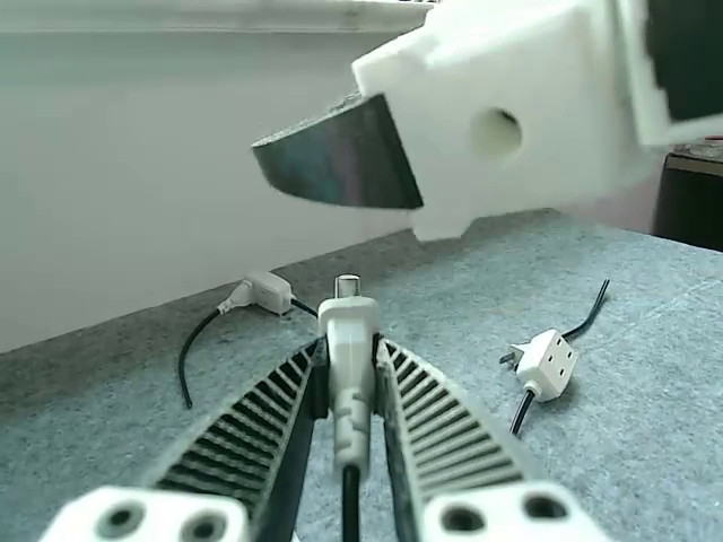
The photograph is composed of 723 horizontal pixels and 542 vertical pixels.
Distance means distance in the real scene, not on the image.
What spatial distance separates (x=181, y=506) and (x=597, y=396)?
33.7 centimetres

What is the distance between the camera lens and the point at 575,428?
0.32 meters

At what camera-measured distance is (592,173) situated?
3.42 inches

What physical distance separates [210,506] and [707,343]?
1.458ft

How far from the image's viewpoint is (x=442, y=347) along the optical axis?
16.05 inches

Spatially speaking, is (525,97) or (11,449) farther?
(11,449)

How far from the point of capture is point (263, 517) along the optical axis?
0.08m

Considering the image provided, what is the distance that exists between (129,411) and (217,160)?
24.1 cm

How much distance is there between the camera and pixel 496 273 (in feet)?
1.76

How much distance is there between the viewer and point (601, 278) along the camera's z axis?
1.698 feet

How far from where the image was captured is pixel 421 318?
45.0 centimetres

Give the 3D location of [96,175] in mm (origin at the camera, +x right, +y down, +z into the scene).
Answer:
(-218, -79, 421)

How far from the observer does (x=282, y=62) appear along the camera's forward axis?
49.1 centimetres

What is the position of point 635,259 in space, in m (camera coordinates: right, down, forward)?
(0.299, -0.013, 0.560)

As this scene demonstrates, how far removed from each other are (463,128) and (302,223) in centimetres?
47.6

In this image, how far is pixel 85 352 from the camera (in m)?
0.41

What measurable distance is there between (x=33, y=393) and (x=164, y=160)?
212 mm

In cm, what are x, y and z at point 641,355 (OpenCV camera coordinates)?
(21.4, 6.4, 39.4)

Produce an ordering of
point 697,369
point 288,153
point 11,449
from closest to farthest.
point 288,153, point 11,449, point 697,369

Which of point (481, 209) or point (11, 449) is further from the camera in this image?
point (11, 449)

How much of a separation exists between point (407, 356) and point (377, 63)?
6.3cm

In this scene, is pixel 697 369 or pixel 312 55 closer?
pixel 697 369

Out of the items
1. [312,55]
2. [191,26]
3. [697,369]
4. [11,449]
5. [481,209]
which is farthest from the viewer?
[312,55]
